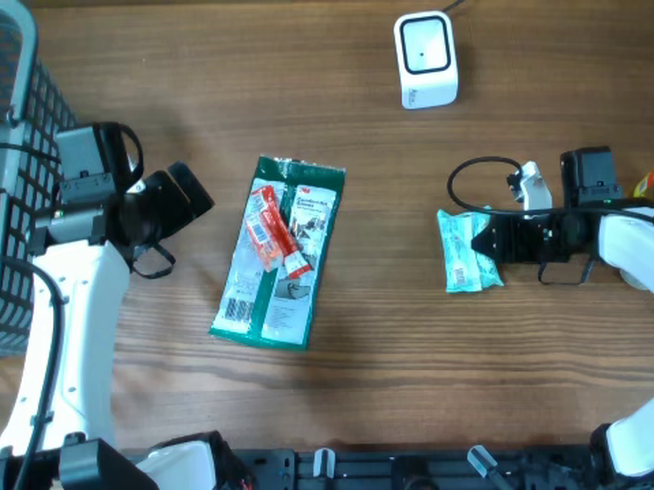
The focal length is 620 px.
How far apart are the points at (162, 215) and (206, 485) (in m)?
0.296
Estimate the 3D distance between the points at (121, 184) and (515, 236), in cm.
47.5
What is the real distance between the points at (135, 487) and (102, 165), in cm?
30.2
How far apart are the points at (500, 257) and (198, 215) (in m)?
0.394
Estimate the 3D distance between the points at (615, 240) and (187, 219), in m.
0.470
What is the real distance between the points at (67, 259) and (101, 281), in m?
0.034
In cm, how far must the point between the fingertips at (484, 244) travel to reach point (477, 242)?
2.5
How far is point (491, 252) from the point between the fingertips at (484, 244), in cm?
5.3
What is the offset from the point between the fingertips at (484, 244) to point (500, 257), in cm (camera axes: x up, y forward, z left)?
-1.8, -7.7, -0.9
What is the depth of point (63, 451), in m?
0.403
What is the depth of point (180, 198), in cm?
71.1
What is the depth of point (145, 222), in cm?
64.0
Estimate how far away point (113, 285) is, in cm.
52.2
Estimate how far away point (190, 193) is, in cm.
73.1
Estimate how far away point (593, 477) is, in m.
0.711
